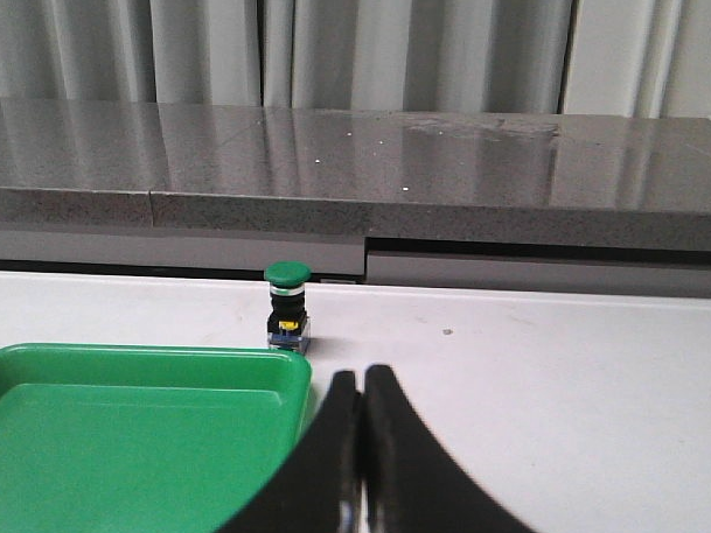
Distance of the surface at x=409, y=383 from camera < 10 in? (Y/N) N
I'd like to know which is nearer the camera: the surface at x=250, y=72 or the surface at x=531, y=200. surface at x=531, y=200
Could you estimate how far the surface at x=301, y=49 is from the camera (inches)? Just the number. 43.4
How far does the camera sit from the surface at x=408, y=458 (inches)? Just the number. 3.2
